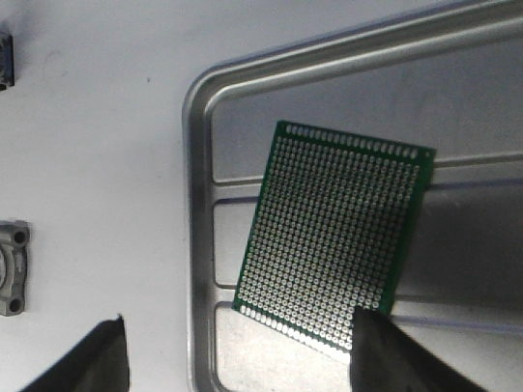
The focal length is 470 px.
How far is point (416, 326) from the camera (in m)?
0.160
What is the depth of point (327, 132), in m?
0.177
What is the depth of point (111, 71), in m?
0.248
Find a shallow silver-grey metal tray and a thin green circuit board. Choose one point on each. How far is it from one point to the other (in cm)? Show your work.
Shallow silver-grey metal tray: pixel (448, 81), depth ≈ 15.5 cm
Thin green circuit board: pixel (338, 207), depth ≈ 17.4 cm
Difference in the image plane ≈ 5.0 cm
Depth difference = 17.4 - 15.5 = 1.9 cm
Total distance = sqrt(difference in the image plane^2 + depth difference^2) = sqrt(5.0^2 + 1.9^2) = 5.3 cm
